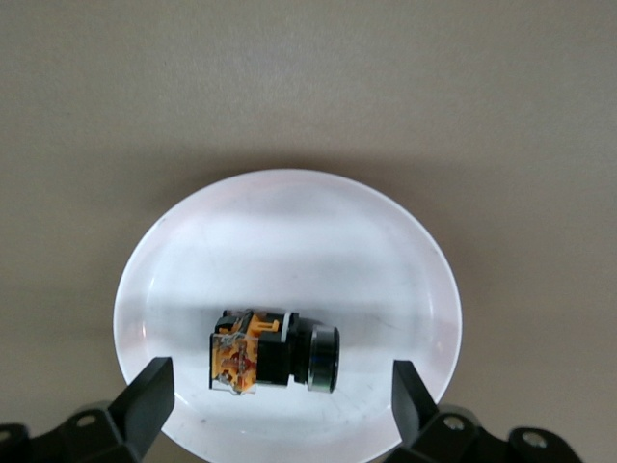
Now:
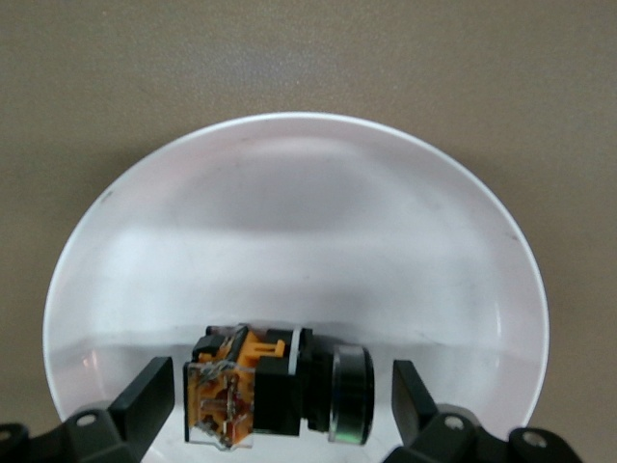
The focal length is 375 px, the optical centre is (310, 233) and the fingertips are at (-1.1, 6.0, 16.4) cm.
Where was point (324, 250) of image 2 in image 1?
[307, 257]
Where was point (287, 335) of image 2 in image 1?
[280, 317]
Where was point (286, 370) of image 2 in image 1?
[279, 339]
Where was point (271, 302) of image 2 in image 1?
[269, 293]
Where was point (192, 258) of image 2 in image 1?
[214, 262]
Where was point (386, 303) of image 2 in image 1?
[350, 295]
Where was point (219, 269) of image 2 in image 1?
[233, 269]
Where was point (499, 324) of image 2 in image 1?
[431, 308]
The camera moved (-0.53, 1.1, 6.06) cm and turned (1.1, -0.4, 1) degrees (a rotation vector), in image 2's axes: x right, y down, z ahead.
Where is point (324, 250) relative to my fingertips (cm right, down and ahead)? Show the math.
Match in image 1: (307, 257)
Lens distortion: small
Without the rotation = (307, 257) rotated by (-1.1, 0.4, -1) degrees = (310, 264)
Shift in x = 310 - 324 = -14 px
Pixels from centre = 310 - 310 = 0 px
Depth = (focal length × move right - pixels from centre × move ahead) / shift = (375 × (-0.53) - 0 × 6.06) / (-14) = (-198.75 - 0) / (-14) = -198.75 / (-14) = 14.2 cm
Right of the camera = (x - centre x) × depth / focal length = (324 - 310) × 14.2 / 375 = 0.5 cm
Down from the camera = (y - centre y) × depth / focal length = (250 - 233) × 14.2 / 375 = 0.6 cm
Offset = (right, down, depth) - fingertips = (0.5, 0.6, 14.2) - (-1.1, 6.0, 16.4) = (1.6, -5.4, -2.2) cm
Between the fingers? no
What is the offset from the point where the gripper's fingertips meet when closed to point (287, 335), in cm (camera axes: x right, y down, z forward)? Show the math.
Match in image 1: (280, 317)
Lens distortion: small
Without the rotation = (280, 317) rotated by (-1.1, 0.4, -1) degrees = (284, 325)
Shift in y = 325 - 335 = -10 px
Pixels from centre = 325 - 233 = 92 px
Depth = (focal length × move down - pixels from centre × move ahead) / shift = (375 × 1.1 - 92 × 6.06) / (-10) = (412.5 - 557.52) / (-10) = -145.02 / (-10) = 14.5 cm
Right of the camera = (x - centre x) × depth / focal length = (287 - 310) × 14.5 / 375 = -0.9 cm
Down from the camera = (y - centre y) × depth / focal length = (335 - 233) × 14.5 / 375 = 3.9 cm
Offset = (right, down, depth) - fingertips = (-0.9, 3.9, 14.5) - (-1.1, 6.0, 16.4) = (0.2, -2.1, -1.9) cm
Between the fingers? no
